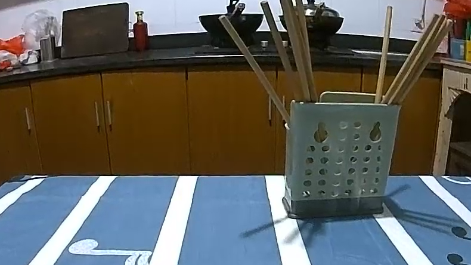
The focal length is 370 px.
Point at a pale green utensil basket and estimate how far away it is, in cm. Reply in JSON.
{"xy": [340, 138], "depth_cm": 41.0}
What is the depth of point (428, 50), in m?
0.343
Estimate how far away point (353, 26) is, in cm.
193.3
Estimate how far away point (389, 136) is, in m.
0.414
